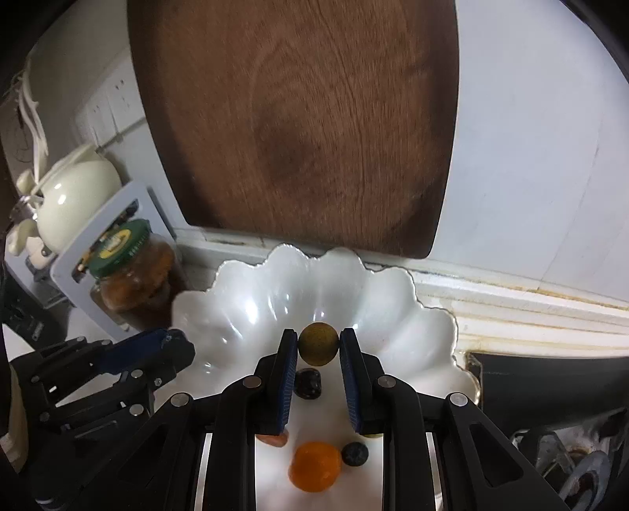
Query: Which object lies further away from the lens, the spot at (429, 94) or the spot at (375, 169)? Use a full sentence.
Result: As for the spot at (429, 94) and the spot at (375, 169), the farther away is the spot at (375, 169).
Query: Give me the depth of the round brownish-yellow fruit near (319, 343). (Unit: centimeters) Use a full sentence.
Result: From the viewpoint of this photo, the round brownish-yellow fruit near (319, 343) is 11.7 cm away.
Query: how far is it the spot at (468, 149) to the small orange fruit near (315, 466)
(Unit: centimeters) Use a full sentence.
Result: The vector from the spot at (468, 149) to the small orange fruit near (315, 466) has a length of 25.2 cm.
